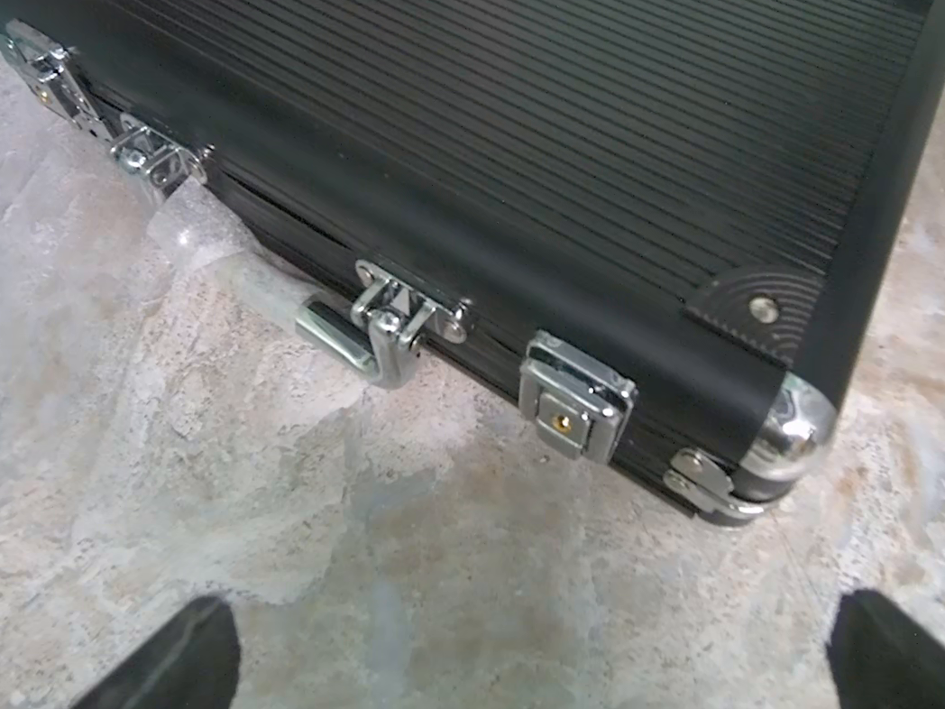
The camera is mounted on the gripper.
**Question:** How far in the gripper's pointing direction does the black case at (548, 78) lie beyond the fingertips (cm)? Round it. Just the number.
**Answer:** 12

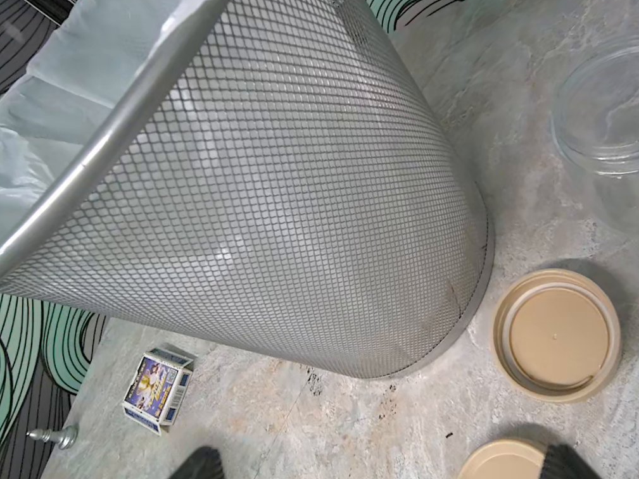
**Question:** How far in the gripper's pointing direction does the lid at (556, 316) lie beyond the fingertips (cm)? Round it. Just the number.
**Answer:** 18

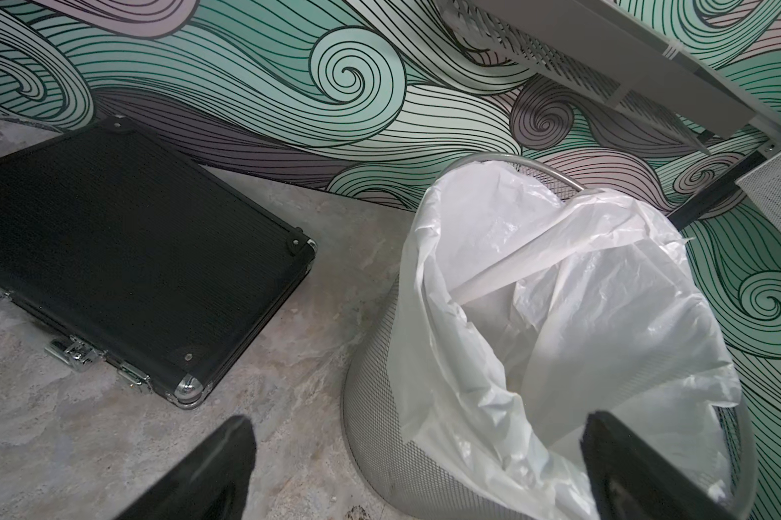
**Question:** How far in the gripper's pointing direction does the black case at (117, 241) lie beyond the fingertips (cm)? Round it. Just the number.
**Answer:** 23

